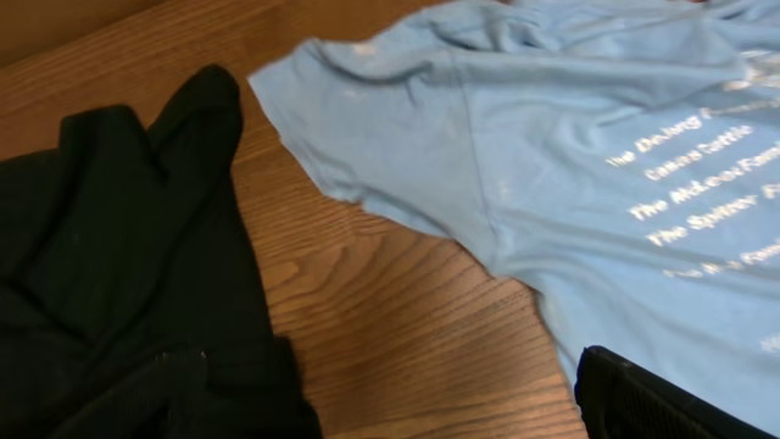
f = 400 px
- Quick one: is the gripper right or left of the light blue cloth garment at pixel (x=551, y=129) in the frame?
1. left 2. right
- 1. left
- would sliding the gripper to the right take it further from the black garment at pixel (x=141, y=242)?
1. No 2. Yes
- 2. Yes
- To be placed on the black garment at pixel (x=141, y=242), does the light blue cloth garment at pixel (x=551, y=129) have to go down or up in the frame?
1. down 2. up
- 1. down
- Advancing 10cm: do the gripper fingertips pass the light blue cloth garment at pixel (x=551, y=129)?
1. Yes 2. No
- 2. No
